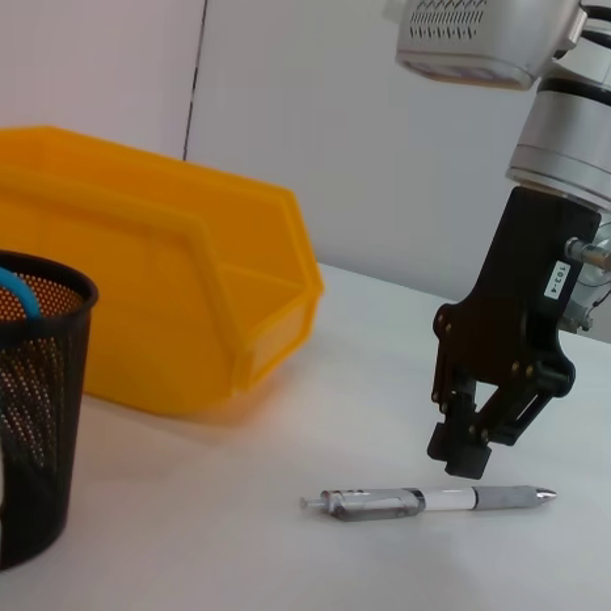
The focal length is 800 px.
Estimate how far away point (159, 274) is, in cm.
40.9
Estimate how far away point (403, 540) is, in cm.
38.7
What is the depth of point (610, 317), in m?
2.569
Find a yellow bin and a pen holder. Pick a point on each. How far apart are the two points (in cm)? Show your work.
Yellow bin: at (197, 257), depth ≈ 40.0 cm
Pen holder: at (43, 417), depth ≈ 30.5 cm
Difference across the image ≈ 7.4 cm
Depth difference = 40.0 - 30.5 = 9.5 cm
Distance = sqrt(difference across the image^2 + depth difference^2) = sqrt(7.4^2 + 9.5^2) = 12.0 cm
